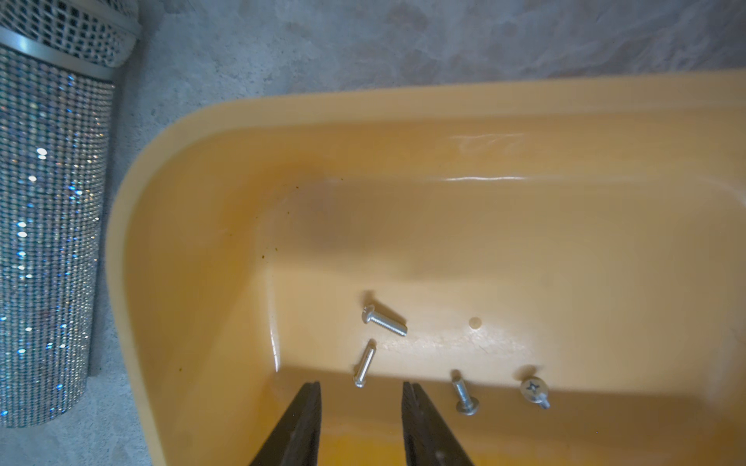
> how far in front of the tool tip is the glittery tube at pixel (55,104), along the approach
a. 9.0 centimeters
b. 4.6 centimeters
b. 4.6 centimeters
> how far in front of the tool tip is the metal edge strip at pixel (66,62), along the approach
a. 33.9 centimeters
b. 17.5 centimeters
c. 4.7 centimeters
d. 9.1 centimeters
c. 4.7 centimeters
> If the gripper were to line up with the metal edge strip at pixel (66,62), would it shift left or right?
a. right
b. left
b. left
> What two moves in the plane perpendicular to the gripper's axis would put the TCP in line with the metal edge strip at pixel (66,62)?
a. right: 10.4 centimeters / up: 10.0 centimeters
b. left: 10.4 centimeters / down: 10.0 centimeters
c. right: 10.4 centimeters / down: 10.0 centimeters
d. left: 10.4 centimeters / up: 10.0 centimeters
d. left: 10.4 centimeters / up: 10.0 centimeters
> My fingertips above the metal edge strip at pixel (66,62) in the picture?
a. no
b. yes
a. no
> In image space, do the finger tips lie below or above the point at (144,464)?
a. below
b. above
b. above
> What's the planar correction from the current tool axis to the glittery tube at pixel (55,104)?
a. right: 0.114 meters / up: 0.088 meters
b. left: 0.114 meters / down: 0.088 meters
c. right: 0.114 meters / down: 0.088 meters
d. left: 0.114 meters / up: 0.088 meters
d. left: 0.114 meters / up: 0.088 meters
